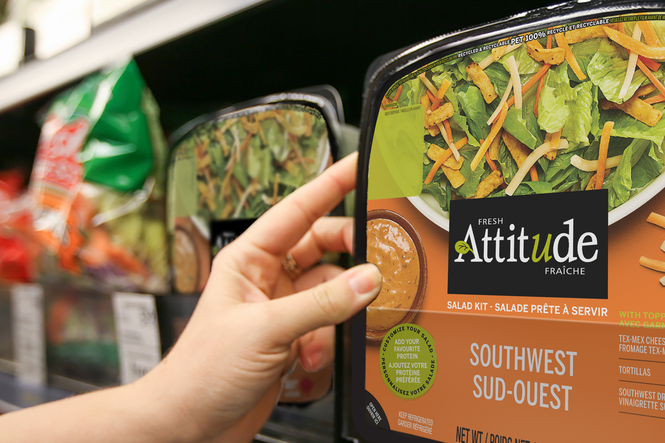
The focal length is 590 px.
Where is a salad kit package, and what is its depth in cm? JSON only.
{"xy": [577, 247], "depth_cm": 24.9}
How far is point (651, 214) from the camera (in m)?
0.235
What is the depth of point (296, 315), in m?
0.311
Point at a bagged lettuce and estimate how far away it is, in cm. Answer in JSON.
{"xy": [103, 185], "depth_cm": 46.7}
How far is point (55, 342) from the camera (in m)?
0.550
